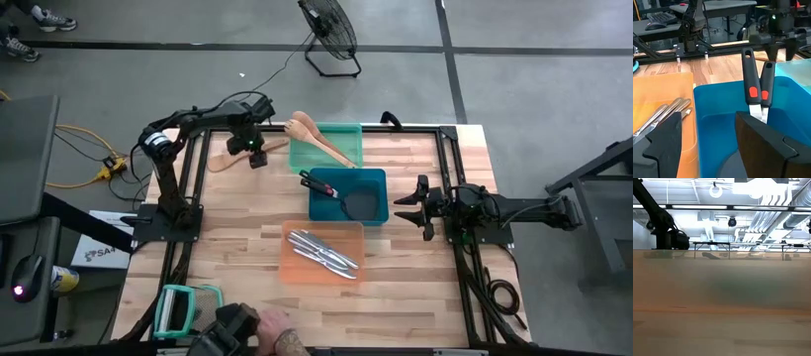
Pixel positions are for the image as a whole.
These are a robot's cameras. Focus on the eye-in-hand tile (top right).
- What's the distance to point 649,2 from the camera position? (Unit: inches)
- Somewhere near 112.6 in.
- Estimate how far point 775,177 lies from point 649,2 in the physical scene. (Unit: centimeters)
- Close to 332.6 cm.
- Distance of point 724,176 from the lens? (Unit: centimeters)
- Roughly 25.9 cm from the viewpoint.
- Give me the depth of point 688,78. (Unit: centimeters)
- I'd estimate 42.3 cm.
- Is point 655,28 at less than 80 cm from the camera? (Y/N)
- N
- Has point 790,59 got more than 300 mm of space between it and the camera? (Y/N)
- Y
